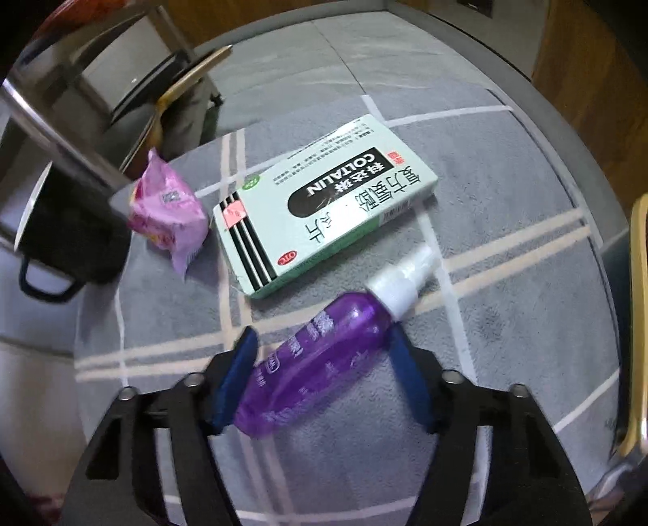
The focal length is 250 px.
The actual distance between the green medicine box located at [324, 202] and the purple spray bottle located at [316, 356] is close to 7.9 centimetres.
In the comparison between the green medicine box located at [324, 202] and pixel [288, 406], the closer to the camera is pixel [288, 406].
From where the picture was taken, pixel [256, 314] is about 13.9 centimetres away.
The Euclidean distance from pixel [256, 314] to the pink wrapper located at [168, 211] measures 8.5 centimetres.
The purple spray bottle located at [316, 356] lies at roughly 9.9 centimetres from the camera.
